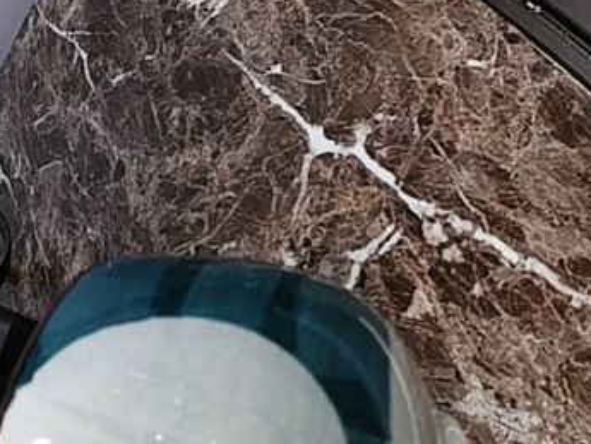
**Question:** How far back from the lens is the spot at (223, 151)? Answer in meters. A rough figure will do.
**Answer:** 0.36 meters

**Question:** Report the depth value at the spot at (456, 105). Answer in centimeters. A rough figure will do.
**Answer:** 27 centimeters

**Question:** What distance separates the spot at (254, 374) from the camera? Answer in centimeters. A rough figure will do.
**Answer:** 6 centimeters

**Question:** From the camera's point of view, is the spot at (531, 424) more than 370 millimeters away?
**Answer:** nope

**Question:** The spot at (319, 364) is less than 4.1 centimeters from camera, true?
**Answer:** nope

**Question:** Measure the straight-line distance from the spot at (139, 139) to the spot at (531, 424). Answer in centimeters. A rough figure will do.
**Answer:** 32 centimeters

